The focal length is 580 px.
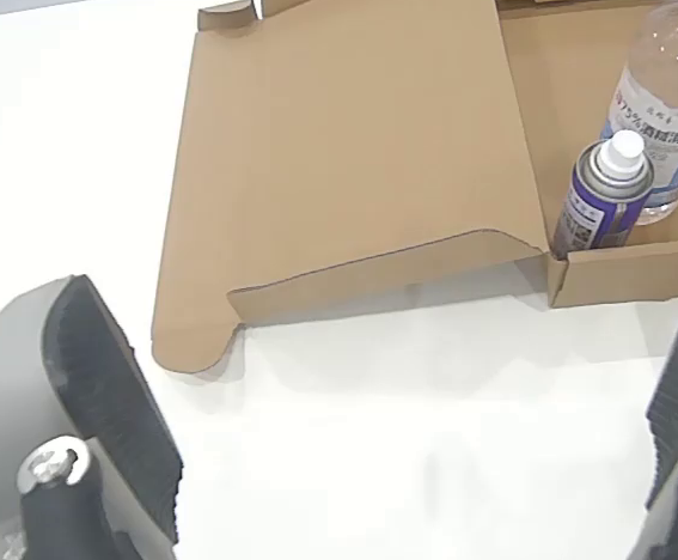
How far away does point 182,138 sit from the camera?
48.9 cm

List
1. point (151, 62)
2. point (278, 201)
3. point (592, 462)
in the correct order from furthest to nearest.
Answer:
1. point (151, 62)
2. point (278, 201)
3. point (592, 462)

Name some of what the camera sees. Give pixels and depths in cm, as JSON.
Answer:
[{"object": "white table", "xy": [35, 205], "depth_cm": 49.0}]

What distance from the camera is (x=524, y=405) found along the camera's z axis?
346 mm

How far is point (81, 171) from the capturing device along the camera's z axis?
0.499m

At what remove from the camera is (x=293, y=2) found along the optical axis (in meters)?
0.521

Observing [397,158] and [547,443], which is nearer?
[547,443]

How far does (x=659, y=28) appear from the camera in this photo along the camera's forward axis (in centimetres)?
27.8

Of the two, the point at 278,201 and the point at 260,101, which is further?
the point at 260,101

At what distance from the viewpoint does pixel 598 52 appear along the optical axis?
0.463 metres

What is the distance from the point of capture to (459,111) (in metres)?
0.389

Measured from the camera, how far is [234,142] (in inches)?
18.47

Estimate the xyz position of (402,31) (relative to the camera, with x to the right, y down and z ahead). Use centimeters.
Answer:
(5.0, -19.6, 44.9)

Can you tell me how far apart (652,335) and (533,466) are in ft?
0.382

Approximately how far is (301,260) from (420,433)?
13.8 centimetres

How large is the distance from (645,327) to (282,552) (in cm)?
26.5

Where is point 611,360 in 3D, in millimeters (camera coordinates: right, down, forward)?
(173, 51, 349)

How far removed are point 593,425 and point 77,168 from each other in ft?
1.475
